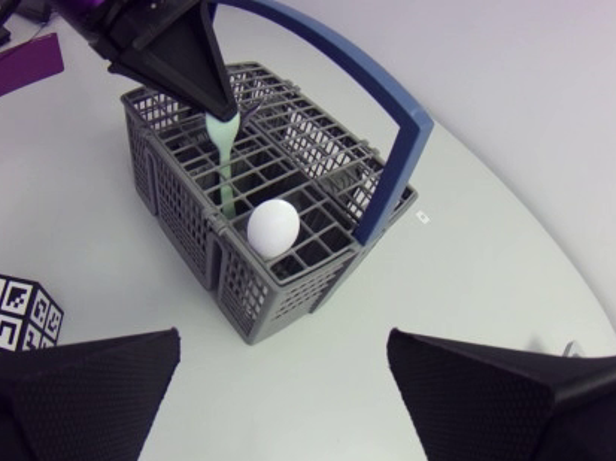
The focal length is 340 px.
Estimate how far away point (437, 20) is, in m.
0.479
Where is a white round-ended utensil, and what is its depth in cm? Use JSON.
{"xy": [273, 226], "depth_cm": 17.3}
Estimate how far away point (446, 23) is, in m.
0.470
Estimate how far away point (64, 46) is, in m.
0.485
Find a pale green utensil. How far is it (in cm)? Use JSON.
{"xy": [222, 149], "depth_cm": 21.0}
